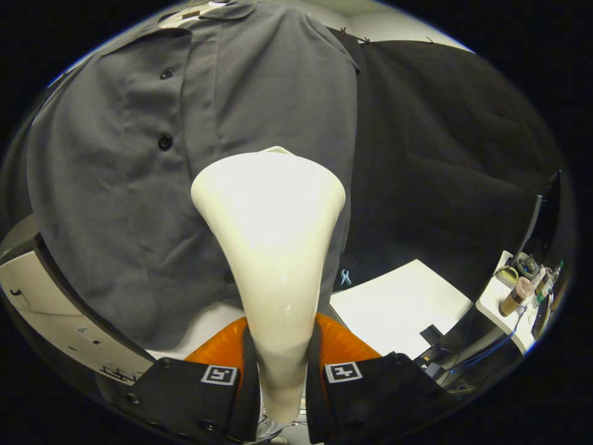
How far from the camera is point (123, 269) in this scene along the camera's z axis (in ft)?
0.528

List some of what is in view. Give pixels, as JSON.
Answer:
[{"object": "brown cup", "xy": [517, 296]}]

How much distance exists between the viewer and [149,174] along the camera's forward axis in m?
0.157

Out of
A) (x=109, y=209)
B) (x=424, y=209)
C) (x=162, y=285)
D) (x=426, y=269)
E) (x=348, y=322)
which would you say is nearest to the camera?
(x=109, y=209)

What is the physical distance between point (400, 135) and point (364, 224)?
0.641 metres

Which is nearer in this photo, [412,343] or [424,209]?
[412,343]

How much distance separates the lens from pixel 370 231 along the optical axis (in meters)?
1.172

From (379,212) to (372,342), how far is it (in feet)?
2.710

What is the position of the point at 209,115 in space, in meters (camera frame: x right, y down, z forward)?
(-0.083, -0.122, 0.160)

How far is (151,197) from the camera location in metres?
0.164

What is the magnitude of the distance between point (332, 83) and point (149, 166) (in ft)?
0.736

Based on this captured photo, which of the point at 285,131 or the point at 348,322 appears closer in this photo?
the point at 285,131

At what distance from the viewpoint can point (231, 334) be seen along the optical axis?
0.096 metres

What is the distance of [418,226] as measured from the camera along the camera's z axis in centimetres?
94.0

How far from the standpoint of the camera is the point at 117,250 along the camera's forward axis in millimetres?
155

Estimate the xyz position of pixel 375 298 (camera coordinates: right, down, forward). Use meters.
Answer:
(0.295, 0.314, 0.651)

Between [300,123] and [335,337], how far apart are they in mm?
214

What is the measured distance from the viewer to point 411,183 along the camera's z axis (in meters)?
0.915
